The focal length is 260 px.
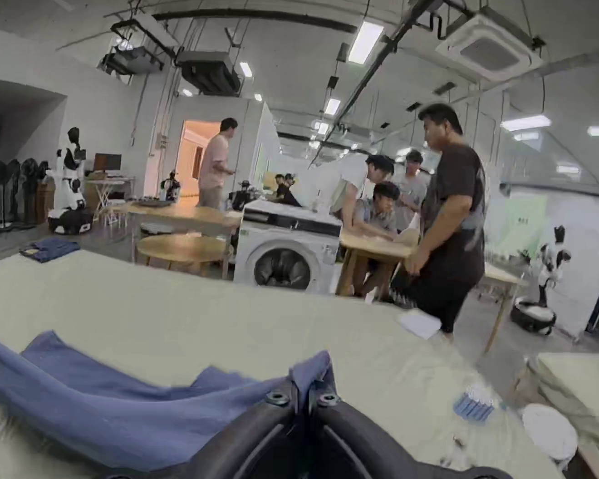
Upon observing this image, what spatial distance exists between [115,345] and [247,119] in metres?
6.359

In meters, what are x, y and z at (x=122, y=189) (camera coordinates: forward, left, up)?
(4.785, 3.855, 1.209)

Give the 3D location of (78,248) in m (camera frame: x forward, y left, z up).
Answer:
(0.988, 1.107, -0.008)

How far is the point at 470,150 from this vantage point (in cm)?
91.9

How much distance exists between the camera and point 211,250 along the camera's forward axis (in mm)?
1882

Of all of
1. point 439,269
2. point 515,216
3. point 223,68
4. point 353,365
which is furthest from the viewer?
point 223,68

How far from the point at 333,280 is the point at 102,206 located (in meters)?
4.251

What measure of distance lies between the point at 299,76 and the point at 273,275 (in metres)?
8.181

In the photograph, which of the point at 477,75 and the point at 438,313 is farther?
the point at 477,75

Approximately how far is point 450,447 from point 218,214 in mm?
1748

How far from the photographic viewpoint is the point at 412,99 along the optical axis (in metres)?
7.684

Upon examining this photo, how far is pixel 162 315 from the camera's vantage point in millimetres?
671

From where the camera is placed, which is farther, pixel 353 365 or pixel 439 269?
pixel 439 269

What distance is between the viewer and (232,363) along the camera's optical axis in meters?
0.542

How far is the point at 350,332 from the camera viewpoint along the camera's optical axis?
2.619 feet

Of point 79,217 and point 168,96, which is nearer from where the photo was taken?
point 79,217

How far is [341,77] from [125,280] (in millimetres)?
8633

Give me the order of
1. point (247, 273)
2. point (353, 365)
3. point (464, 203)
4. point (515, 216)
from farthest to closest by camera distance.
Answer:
point (515, 216), point (247, 273), point (464, 203), point (353, 365)

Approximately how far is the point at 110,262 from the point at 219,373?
2.969 feet

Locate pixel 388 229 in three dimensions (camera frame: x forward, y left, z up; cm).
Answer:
(234.8, -83.9, 10.8)

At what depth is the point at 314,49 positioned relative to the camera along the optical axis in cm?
598.2

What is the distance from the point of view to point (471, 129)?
17.691 feet

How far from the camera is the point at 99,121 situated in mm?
4034
